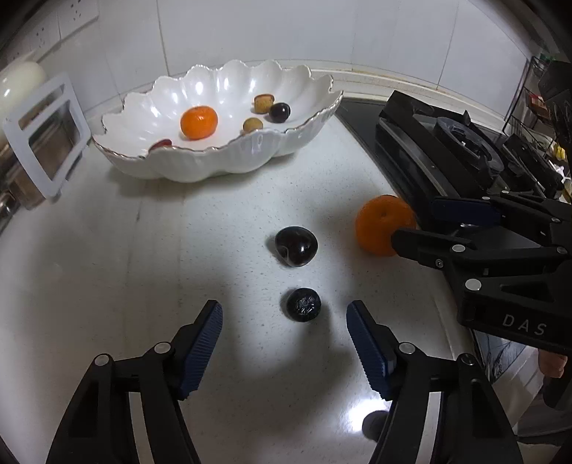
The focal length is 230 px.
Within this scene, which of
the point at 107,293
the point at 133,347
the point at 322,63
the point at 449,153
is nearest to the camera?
the point at 133,347

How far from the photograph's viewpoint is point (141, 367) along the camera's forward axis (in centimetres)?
6.1

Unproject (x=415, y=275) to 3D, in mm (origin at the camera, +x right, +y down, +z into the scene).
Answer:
(104, 34, 159)

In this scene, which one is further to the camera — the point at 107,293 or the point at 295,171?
the point at 295,171

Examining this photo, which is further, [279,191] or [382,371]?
[279,191]

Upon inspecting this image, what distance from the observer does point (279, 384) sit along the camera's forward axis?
0.11 m

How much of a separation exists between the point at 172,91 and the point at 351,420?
0.43 m

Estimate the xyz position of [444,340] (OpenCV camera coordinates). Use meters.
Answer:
(0.121, 0.080, 0.126)

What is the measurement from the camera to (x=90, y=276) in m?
0.15

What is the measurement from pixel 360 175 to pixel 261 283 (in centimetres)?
15.2

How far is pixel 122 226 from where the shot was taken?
0.585 ft

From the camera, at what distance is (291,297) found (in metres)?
0.14

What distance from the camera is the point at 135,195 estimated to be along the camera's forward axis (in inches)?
7.97

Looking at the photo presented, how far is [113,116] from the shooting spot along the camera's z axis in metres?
0.20

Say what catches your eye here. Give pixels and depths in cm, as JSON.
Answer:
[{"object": "small dark berry", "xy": [303, 305], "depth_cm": 13.2}, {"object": "scalloped white bowl", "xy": [227, 162], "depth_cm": 16.1}, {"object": "white speckled countertop", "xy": [102, 274], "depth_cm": 14.9}, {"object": "dark plum", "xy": [296, 246], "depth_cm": 14.7}]

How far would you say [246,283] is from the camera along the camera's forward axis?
0.15 m

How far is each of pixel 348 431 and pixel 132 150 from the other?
0.32 metres

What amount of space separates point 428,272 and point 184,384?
185 millimetres
